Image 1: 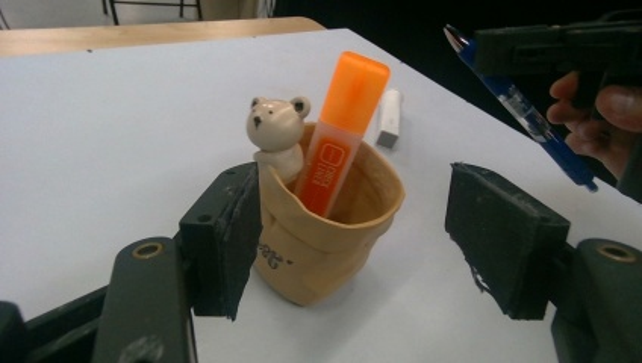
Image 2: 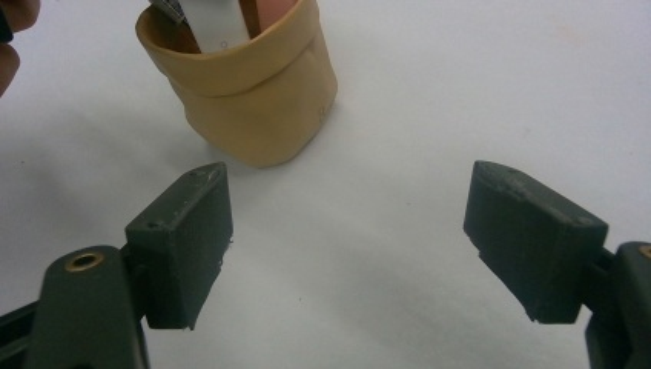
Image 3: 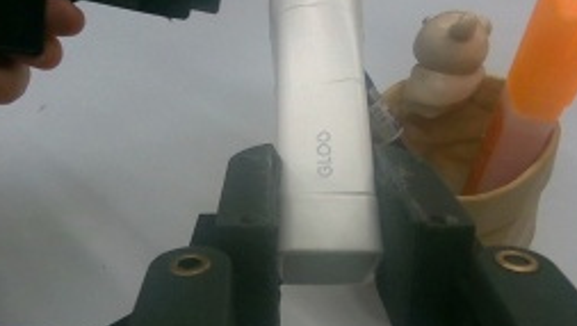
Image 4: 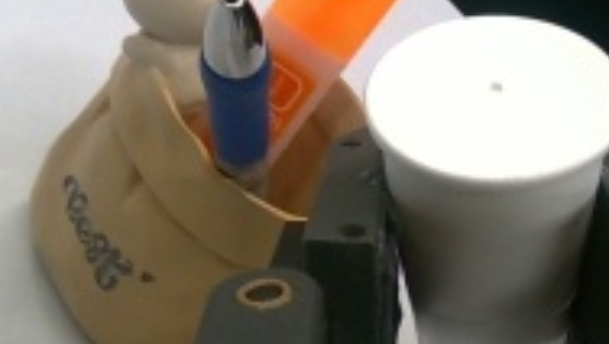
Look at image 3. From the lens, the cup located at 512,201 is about 15.6cm away.
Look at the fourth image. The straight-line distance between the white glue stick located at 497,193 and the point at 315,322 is 2.5cm.
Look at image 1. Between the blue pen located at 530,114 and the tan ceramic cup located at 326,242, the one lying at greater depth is the blue pen.
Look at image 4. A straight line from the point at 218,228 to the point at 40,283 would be 7.3cm long.
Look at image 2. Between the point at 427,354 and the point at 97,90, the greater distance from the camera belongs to the point at 97,90.
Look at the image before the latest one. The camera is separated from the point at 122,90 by 36.1cm.
